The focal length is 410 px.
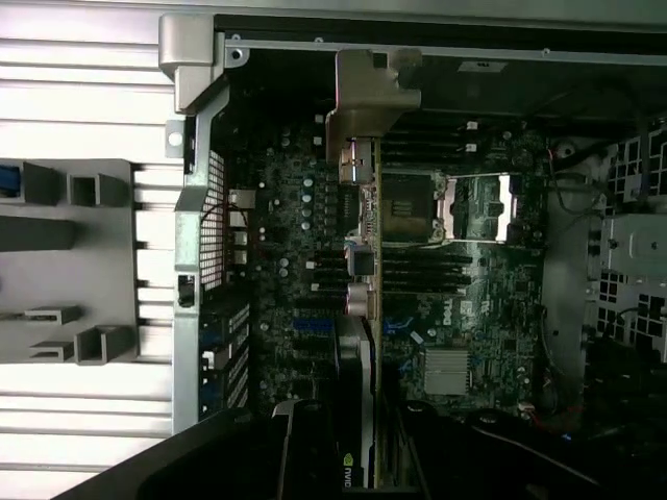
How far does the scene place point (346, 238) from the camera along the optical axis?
39.8 cm

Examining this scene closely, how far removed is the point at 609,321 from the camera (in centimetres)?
39.7

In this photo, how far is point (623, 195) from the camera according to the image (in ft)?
1.250

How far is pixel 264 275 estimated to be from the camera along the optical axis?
40.3 centimetres

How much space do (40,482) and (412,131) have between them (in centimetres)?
53.2

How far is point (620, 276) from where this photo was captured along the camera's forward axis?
0.385 meters

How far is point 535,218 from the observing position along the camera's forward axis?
400 millimetres

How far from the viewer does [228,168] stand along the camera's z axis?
37.5 cm

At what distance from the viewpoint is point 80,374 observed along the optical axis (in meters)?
0.429

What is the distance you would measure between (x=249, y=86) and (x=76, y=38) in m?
0.237

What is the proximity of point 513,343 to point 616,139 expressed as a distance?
0.224m

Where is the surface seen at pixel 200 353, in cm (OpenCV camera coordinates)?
(-8.4, 6.3, 26.0)

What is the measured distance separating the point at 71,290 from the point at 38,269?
4.0 cm

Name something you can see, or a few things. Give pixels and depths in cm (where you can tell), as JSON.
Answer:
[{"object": "gpu", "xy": [361, 281]}, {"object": "processor socket", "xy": [412, 208], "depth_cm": 39.8}, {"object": "bracket", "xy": [367, 99], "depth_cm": 11.7}]

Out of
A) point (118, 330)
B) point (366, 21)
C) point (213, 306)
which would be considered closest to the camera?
point (366, 21)

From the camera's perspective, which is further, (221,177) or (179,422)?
(221,177)

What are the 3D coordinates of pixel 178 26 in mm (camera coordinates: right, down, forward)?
(-92, -138, 244)

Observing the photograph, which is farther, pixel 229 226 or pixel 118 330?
pixel 118 330
